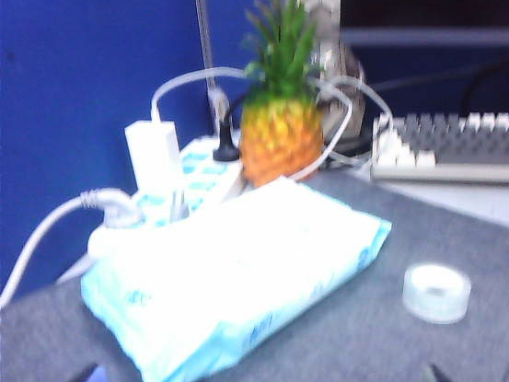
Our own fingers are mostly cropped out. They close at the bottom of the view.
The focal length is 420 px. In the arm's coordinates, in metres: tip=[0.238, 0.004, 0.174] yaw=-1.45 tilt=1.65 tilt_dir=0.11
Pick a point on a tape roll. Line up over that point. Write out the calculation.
Tape roll: pixel (437, 293)
Going straight down, the gripper lands: below the picture
Error right in the picture: about 0.100 m
Error up in the picture: about 0.179 m
Picture right, in the arm's axes = (cos(yaw), sin(yaw)) = (cos(-1.45), sin(-1.45)) = (0.121, -0.993)
Picture up, in the arm's axes = (-sin(yaw), cos(yaw)) = (0.993, 0.121)
Move = error right * picture right + error up * picture up = 0.100 * (0.121, -0.993) + 0.179 * (0.993, 0.121) = (0.190, -0.078) m
Target = tip + move = (0.238, 0.004) + (0.190, -0.078) = (0.428, -0.074) m
Distance to move = sqrt(0.190^2 + (-0.078)^2) = 0.205 m
Lined up before moving (within 0.02 m)? 0.205 >= 0.02, so no
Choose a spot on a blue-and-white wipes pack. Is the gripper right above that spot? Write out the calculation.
Blue-and-white wipes pack: pixel (230, 279)
Going straight down, the gripper lands: below the picture
Error right in the picture: about -0.042 m
Error up in the picture: about 0.154 m
Picture right, in the arm's axes = (cos(yaw), sin(yaw)) = (cos(-1.45), sin(-1.45)) = (0.121, -0.993)
Picture up, in the arm's axes = (-sin(yaw), cos(yaw)) = (0.993, 0.121)
Move = error right * picture right + error up * picture up = -0.042 * (0.121, -0.993) + 0.154 * (0.993, 0.121) = (0.148, 0.060) m
Target = tip + move = (0.238, 0.004) + (0.148, 0.060) = (0.386, 0.064) m
Distance to move = sqrt(0.148^2 + 0.060^2) = 0.160 m
Lined up (within 0.02 m)? 0.160 >= 0.02, so no
